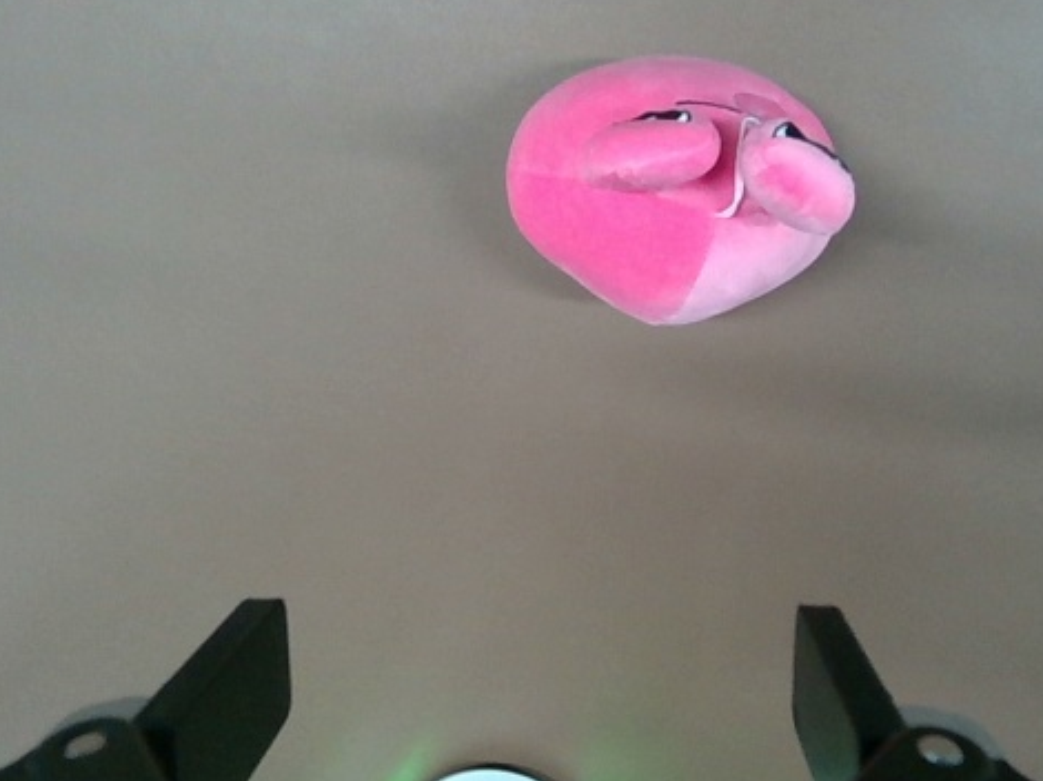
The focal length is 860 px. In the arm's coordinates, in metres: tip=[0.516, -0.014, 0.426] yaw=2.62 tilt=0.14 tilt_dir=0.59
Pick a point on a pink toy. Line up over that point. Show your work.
Pink toy: pixel (671, 180)
Spot straight below the gripper: (618, 295)
Error right in the picture ~ 0.031 m
Error up in the picture ~ 0.081 m
Picture right, in the arm's axes = (cos(yaw), sin(yaw)) = (cos(2.62), sin(2.62)) = (-0.867, 0.498)
Picture up, in the arm's axes = (-sin(yaw), cos(yaw)) = (-0.498, -0.867)
Move = error right * picture right + error up * picture up = 0.031 * (-0.867, 0.498) + 0.081 * (-0.498, -0.867) = (-0.067, -0.055) m
Goal = tip + move = (0.516, -0.014) + (-0.067, -0.055) = (0.449, -0.069) m
Distance to move = sqrt((-0.067)**2 + (-0.055)**2) = 0.087 m
Lined up before moving (within 0.02 m)? 0.087 >= 0.02, so no
